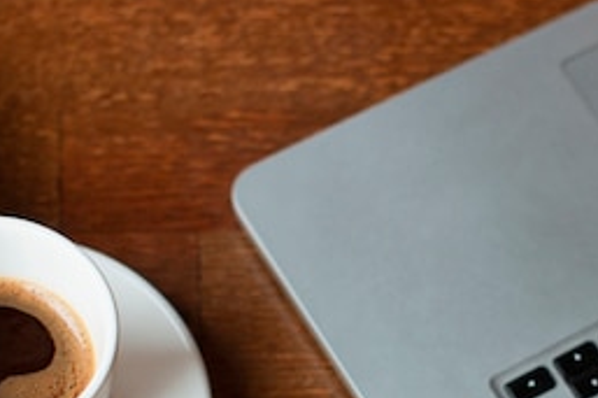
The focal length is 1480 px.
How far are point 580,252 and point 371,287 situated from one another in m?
0.11

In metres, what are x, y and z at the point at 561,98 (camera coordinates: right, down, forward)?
(0.13, -0.05, 0.76)

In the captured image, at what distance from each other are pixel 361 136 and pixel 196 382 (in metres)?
0.15

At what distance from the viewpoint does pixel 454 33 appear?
2.63 ft

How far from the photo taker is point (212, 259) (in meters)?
0.73

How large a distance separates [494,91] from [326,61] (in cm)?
9

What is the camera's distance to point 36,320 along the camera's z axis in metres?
0.63

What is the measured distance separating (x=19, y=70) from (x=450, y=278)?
9.7 inches

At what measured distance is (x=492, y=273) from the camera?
71 centimetres

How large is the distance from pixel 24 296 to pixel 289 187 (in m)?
0.15

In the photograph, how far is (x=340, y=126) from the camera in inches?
29.1

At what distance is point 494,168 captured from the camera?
0.74 metres

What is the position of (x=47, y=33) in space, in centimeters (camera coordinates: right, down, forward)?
(-13, -9, 78)

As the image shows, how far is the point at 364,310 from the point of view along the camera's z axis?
0.70m

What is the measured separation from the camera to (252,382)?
0.71 meters

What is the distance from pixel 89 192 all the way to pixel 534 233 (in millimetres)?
221

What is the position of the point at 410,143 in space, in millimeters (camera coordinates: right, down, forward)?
(56, -28, 740)

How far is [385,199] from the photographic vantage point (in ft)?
2.38
